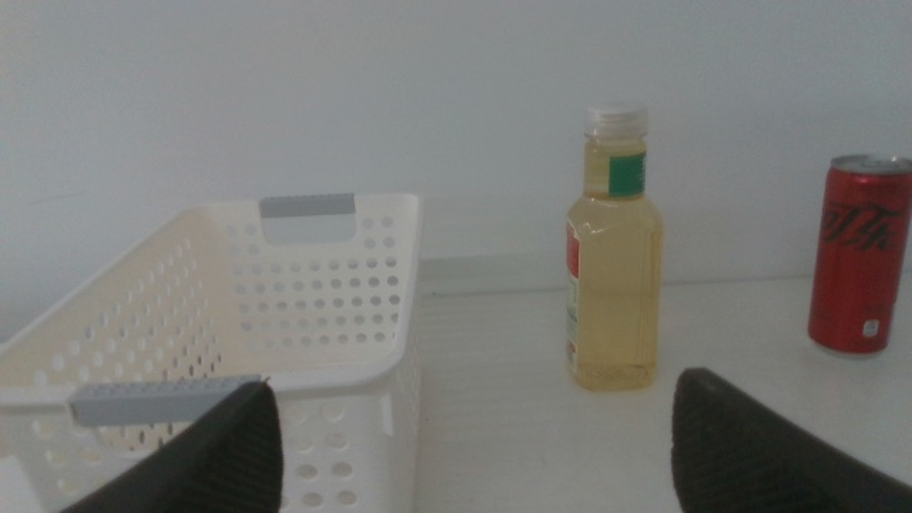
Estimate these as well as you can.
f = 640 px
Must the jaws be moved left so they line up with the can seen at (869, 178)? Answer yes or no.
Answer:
no
